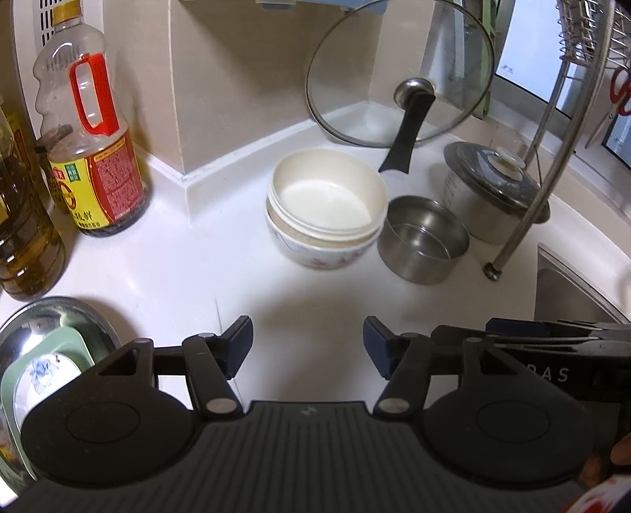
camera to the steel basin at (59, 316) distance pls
Its depth is about 20.8 centimeters.

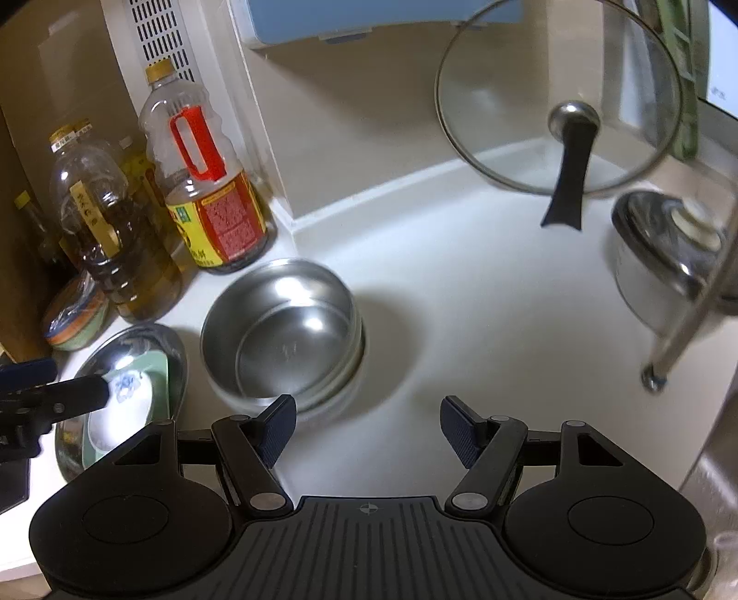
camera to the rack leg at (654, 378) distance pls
Its depth is about 22.8 centimeters.

